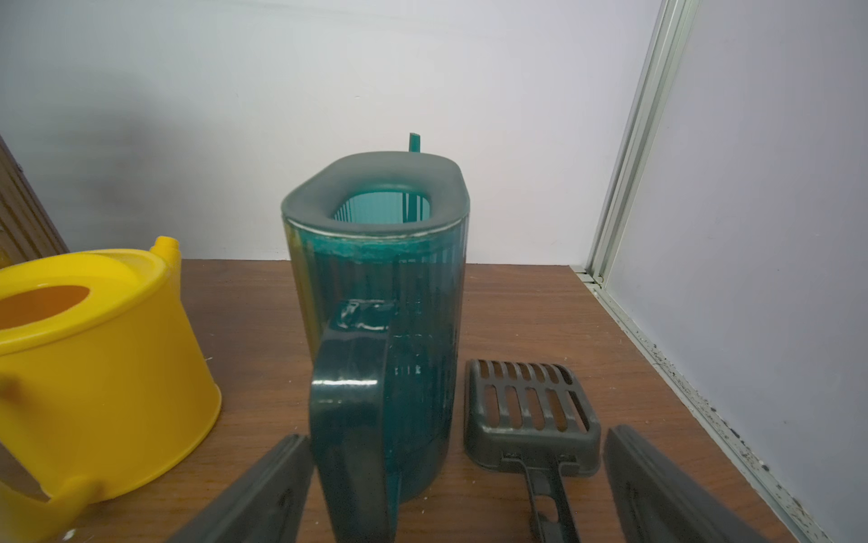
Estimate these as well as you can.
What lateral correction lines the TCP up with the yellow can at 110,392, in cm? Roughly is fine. 19 cm left, roughly.
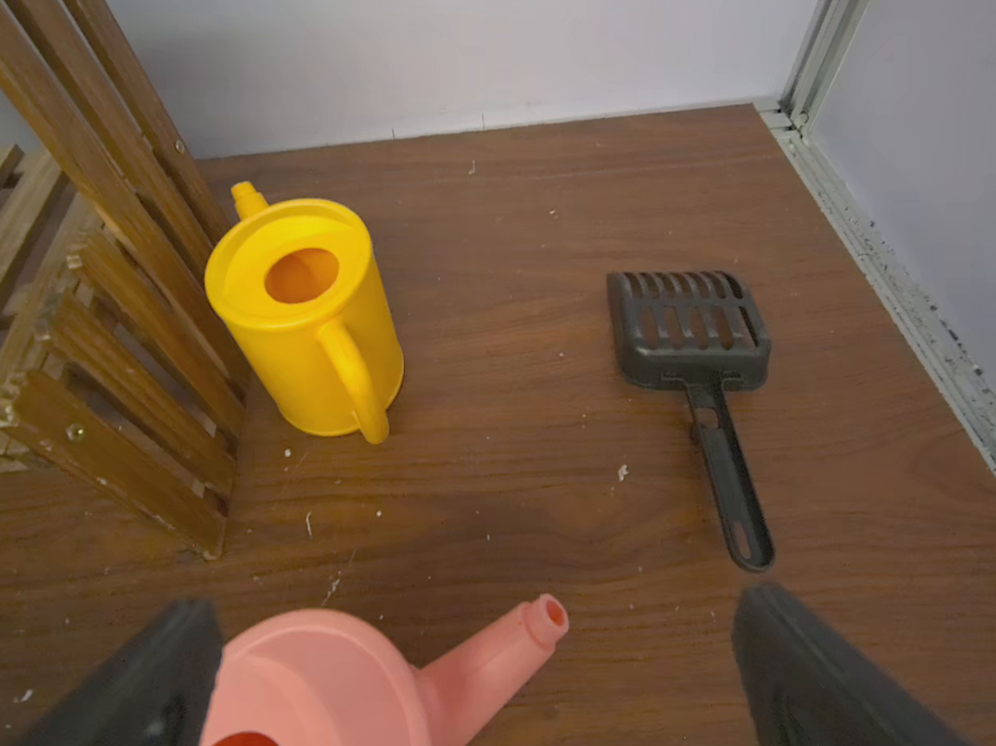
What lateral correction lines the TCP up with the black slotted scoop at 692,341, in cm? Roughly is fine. 15 cm right, roughly.
